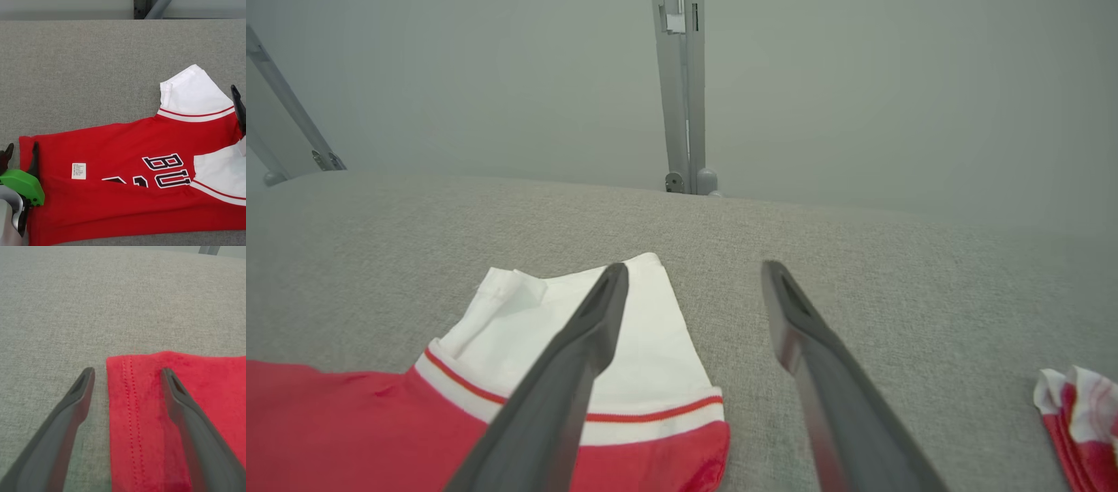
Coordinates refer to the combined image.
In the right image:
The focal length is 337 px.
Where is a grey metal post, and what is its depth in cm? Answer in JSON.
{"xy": [677, 95], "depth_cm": 55.9}
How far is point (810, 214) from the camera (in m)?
0.32
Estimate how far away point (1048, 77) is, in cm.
41.6
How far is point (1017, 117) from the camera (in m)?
0.45
